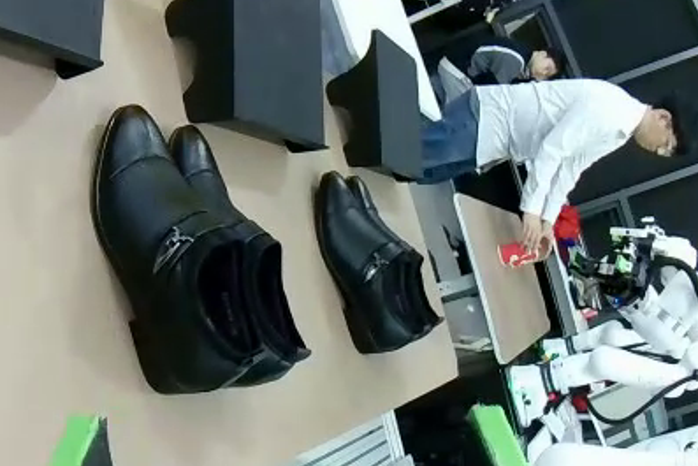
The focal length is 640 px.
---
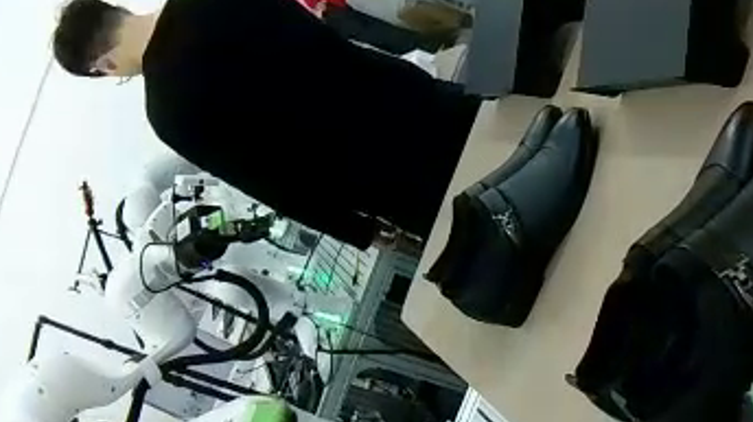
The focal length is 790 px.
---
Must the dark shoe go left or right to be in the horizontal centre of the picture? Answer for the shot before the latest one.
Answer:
right
